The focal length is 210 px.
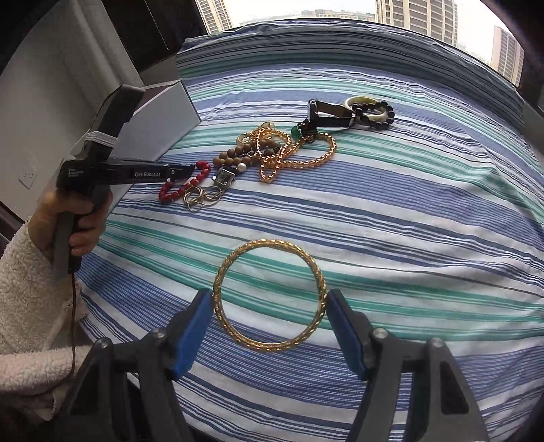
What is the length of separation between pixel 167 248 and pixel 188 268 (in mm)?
43

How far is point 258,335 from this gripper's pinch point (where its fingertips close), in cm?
5.8

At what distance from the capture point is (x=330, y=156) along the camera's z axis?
0.773 feet

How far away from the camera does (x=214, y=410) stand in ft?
0.436

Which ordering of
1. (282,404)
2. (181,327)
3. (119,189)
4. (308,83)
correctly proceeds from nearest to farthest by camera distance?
1. (181,327)
2. (282,404)
3. (119,189)
4. (308,83)

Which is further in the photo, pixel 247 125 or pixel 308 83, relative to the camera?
pixel 308 83

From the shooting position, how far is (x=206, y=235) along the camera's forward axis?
0.725 ft

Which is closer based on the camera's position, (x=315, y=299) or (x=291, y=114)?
(x=315, y=299)

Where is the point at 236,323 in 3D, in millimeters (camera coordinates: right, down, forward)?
(-28, 77, 168)

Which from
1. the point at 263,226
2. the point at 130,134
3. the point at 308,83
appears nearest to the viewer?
the point at 263,226

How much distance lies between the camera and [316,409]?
0.121 meters

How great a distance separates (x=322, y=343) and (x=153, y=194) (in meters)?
0.289

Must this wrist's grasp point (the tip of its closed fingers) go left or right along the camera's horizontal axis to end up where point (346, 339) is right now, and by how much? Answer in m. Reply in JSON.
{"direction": "right", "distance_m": 0.034}

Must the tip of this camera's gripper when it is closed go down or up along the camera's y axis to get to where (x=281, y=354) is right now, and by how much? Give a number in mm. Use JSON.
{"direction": "down", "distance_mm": 62}

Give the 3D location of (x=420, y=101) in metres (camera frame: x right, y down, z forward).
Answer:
(0.310, -0.270, 0.273)

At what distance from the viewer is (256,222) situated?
215 millimetres

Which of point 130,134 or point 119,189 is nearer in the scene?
point 130,134

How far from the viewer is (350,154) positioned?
235 millimetres

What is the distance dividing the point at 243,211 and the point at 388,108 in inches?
10.93

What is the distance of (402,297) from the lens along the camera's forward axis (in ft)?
0.489

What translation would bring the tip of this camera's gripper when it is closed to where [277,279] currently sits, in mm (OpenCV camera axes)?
(7, 3, 52)

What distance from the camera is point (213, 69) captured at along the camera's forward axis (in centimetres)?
51.1

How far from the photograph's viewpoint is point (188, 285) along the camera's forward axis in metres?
0.197

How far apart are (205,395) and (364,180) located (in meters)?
0.275

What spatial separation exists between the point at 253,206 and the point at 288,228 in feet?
0.158

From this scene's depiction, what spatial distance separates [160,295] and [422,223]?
0.286m

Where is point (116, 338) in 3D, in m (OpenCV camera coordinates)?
(-0.185, 0.127, 0.180)
